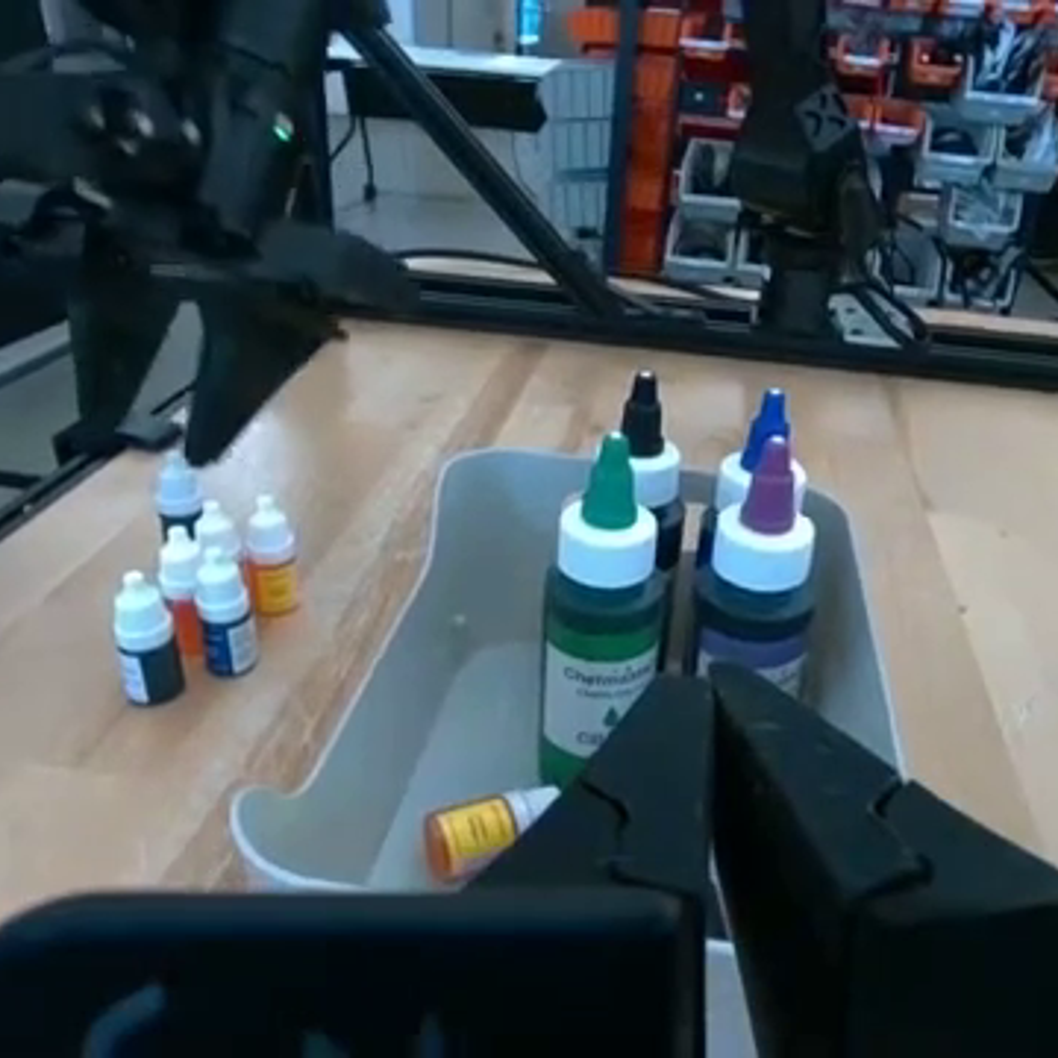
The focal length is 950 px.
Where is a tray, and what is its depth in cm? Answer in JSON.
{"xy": [436, 736], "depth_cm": 32.2}
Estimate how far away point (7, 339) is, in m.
2.753
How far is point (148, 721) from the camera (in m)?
0.322
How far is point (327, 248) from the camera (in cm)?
31.8
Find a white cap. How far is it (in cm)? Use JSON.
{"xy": [142, 618], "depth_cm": 31.6}
